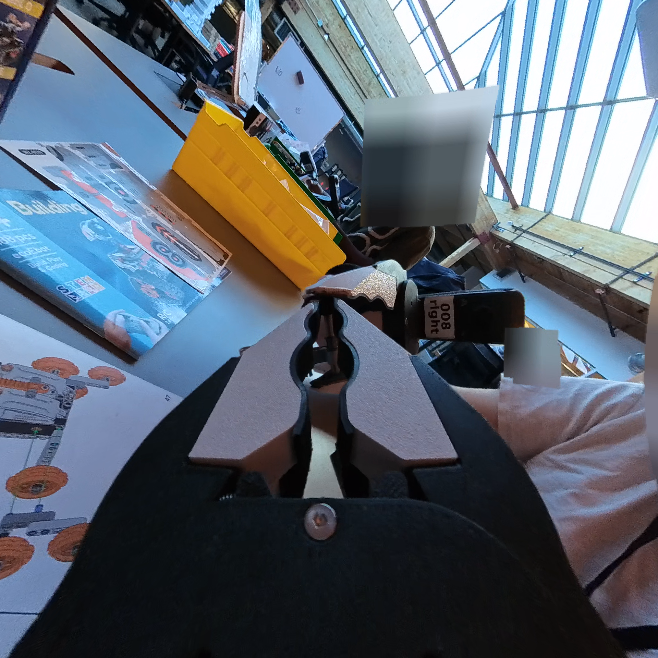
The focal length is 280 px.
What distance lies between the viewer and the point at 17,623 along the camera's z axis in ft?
0.279

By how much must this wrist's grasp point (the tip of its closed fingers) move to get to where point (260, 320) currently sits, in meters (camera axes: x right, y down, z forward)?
(-0.079, 0.004, 0.171)

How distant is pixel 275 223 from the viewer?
0.433 m

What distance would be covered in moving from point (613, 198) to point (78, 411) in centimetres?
699.7

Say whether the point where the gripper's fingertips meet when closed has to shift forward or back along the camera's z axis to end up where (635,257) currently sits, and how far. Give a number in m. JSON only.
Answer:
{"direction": "forward", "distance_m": 4.079}

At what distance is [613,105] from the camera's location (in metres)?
4.096

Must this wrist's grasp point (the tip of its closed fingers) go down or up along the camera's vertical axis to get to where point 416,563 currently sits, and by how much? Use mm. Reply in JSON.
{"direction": "down", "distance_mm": 53}

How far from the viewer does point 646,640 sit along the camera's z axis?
20.8 centimetres

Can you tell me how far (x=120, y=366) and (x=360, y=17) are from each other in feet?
23.052

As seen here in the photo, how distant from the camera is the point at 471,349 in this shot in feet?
5.886

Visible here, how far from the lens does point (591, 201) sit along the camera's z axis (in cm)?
497.0

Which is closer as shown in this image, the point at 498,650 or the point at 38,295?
the point at 498,650

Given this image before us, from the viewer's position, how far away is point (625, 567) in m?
0.235

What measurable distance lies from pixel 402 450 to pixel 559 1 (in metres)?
7.394

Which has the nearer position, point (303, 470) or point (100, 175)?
point (303, 470)

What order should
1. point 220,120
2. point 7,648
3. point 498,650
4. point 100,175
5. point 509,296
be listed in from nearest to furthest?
point 498,650, point 7,648, point 509,296, point 100,175, point 220,120

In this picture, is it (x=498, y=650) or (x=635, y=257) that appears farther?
(x=635, y=257)

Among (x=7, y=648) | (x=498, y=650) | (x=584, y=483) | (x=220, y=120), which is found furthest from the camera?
(x=220, y=120)

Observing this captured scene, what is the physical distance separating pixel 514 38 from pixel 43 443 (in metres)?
7.997

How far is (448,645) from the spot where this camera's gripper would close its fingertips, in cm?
13.0

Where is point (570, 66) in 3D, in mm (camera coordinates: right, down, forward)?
(3834, -4177, 4390)

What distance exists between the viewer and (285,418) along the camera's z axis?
0.074m

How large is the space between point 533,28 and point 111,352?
771.2cm

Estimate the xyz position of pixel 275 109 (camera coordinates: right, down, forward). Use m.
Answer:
(-0.607, -2.497, 3.145)

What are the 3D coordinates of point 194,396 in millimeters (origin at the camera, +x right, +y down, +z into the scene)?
(-39, 20, 81)

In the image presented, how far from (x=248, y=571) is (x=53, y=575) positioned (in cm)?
10.8

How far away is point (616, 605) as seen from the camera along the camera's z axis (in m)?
0.229
